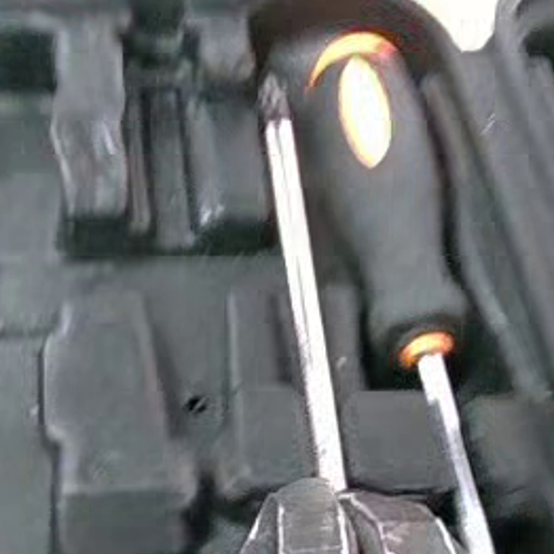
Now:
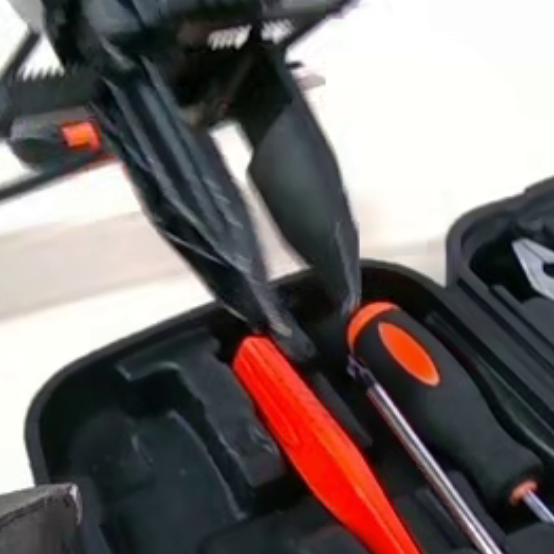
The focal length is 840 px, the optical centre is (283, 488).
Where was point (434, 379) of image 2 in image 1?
[377, 158]
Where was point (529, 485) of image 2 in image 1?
[439, 340]
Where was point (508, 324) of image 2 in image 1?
[528, 124]
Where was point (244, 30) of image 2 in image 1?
out of view
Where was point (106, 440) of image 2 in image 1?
out of view
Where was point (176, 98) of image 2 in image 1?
out of view
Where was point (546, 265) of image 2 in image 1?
out of view
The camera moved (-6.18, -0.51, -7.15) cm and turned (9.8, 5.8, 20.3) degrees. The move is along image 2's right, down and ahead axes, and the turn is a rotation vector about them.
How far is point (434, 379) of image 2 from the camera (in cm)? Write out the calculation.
In image 1: (377, 158)
Lens distortion: small
Corrected for the turn = (377, 158) rotated by (-9.8, -5.8, -20.3) degrees = (201, 315)
Shift in x = 201 - 434 = -233 px
Pixels from centre = 201 - 283 = -82 px
Depth = (focal length * move right - pixels from centre * move ahead) / shift = (840 * (-6.18) - (-82) * (-7.15)) / (-233) = (-5191.2 - 586.3) / (-233) = -5777.5 / (-233) = 24.8 cm
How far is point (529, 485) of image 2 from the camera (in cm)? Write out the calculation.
In image 1: (439, 340)
Lens distortion: small
Corrected for the turn = (439, 340) rotated by (-9.8, -5.8, -20.3) degrees = (318, 455)
Shift in x = 318 - 529 = -211 px
Pixels from centre = 318 - 283 = 35 px
Depth = (focal length * move right - pixels from centre * move ahead) / shift = (840 * (-6.18) - 35 * (-7.15)) / (-211) = (-5191.2 - (-250.25)) / (-211) = -4940.95 / (-211) = 23.4 cm
